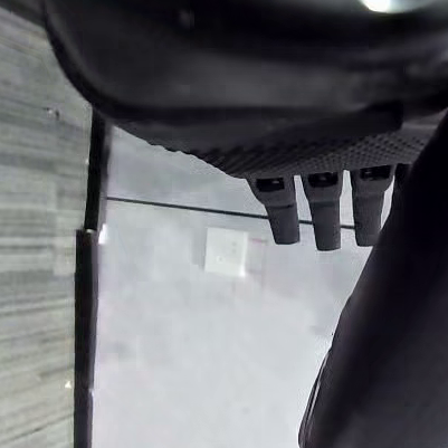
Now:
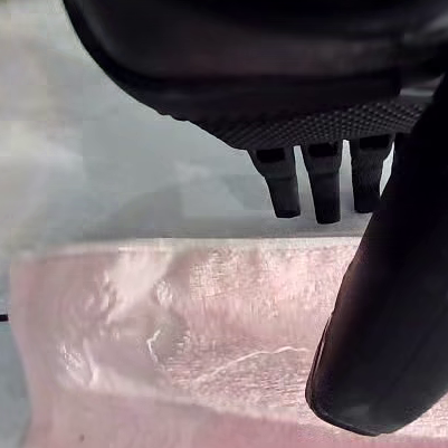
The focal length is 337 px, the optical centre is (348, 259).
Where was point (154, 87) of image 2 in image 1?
on the gripper
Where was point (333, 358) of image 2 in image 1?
on the gripper
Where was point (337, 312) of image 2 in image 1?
on the gripper
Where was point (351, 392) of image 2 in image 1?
on the gripper
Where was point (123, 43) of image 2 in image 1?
on the gripper
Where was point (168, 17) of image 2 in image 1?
on the gripper
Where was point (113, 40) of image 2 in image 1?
on the gripper
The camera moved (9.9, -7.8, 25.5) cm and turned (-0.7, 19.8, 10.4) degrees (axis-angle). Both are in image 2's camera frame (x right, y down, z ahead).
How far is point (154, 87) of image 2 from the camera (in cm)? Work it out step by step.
In image 1: it moves with the camera, so can't triangulate
Depth by eye ≈ 5.2 cm
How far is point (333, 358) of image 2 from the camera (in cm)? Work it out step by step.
In image 1: it moves with the camera, so can't triangulate
Depth by eye ≈ 6.9 cm
